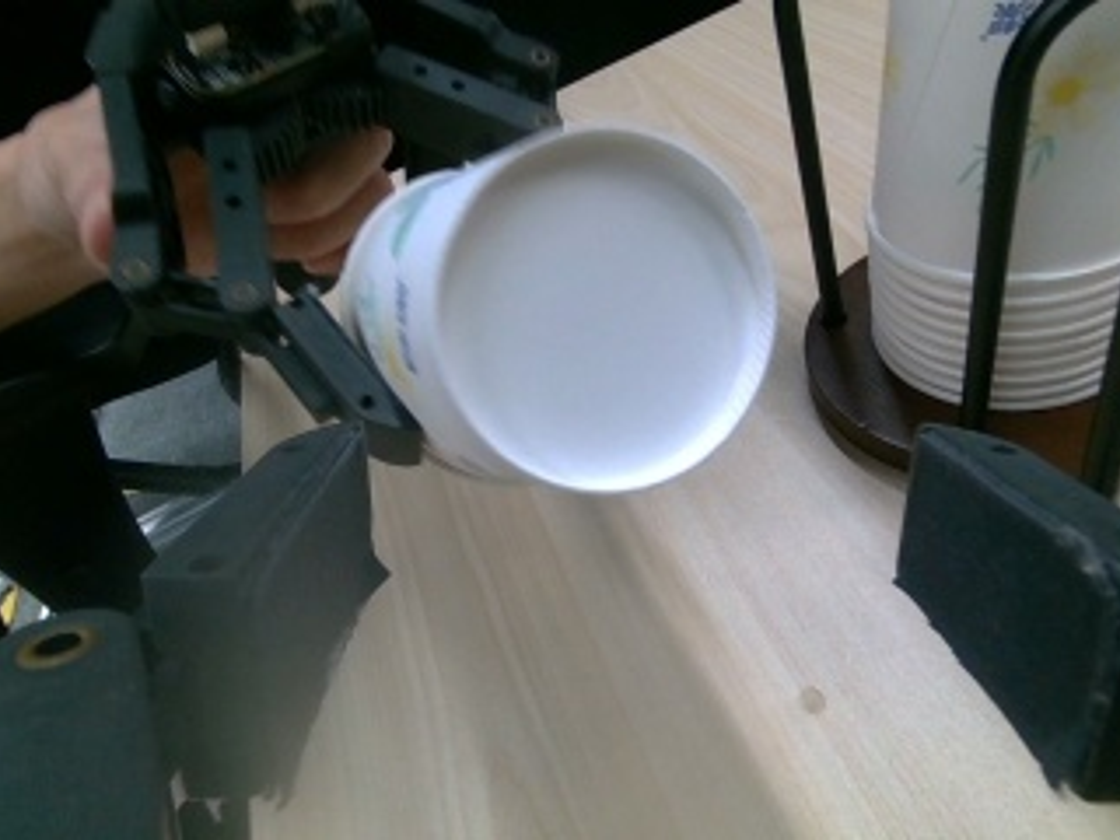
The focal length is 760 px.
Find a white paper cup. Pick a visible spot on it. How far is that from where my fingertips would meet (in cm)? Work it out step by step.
Where the fingertips would meet: pixel (628, 477), depth ≈ 11.2 cm
White paper cup: pixel (558, 285), depth ≈ 11.1 cm
Forward = object depth − fingertip depth = 11.1 − 11.2 = -0.1 cm
Right of the fingertips ≈ -1.0 cm
Down from the fingertips ≈ -2.8 cm
Total distance = √(forward² + right² + down²) = √((-0.1)² + (-1.0)² + (-2.8)²) = 3.0 cm
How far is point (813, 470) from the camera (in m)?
0.226
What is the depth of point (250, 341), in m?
0.161
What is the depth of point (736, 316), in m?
0.119
